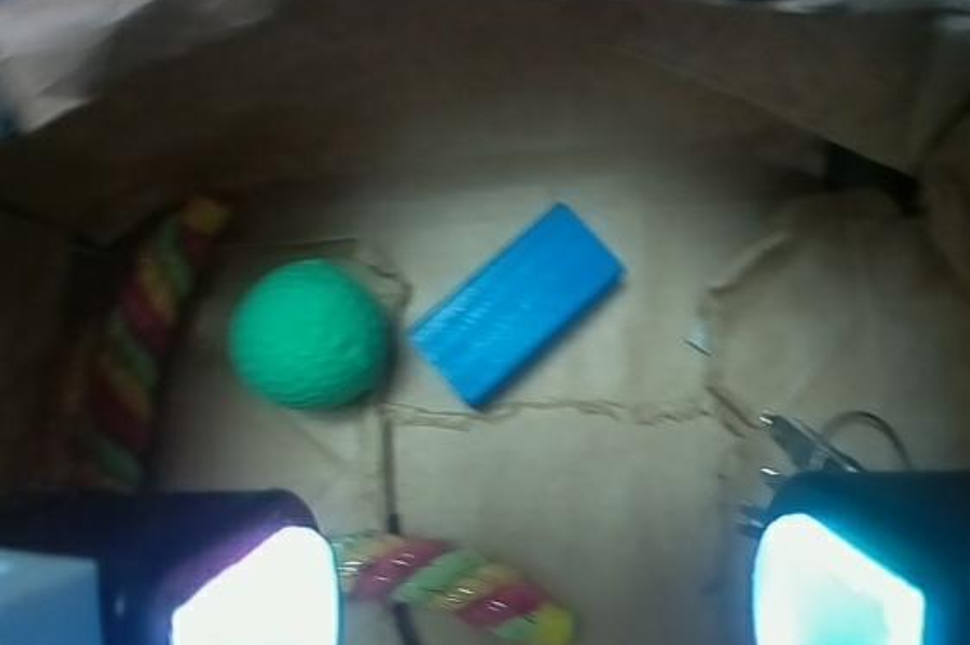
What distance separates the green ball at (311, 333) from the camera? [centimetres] Roughly 14.3 cm.
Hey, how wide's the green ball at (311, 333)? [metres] Roughly 0.043 m.
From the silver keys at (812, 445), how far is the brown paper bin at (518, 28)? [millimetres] Roughly 147 mm.
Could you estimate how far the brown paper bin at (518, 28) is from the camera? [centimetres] Roughly 13.9 cm.
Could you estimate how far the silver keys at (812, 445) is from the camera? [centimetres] Roughly 17.4 cm.
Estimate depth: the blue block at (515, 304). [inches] Roughly 6.7 in.
